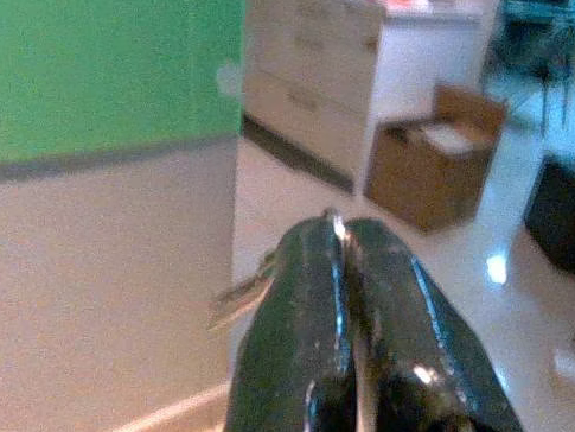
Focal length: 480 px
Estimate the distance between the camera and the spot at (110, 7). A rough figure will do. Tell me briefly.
I'd estimate 54 cm.

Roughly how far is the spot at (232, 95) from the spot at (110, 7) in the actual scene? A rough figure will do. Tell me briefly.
My estimate is 19 cm.

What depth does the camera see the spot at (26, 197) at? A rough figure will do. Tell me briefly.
I'd say 59 cm.

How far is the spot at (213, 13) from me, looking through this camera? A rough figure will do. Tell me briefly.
The depth is 60 cm.

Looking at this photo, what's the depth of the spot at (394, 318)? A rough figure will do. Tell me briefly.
6 cm, roughly.

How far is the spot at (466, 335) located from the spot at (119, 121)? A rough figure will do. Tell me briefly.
My estimate is 60 cm.

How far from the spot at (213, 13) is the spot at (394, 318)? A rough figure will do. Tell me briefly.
That's roughly 61 cm.

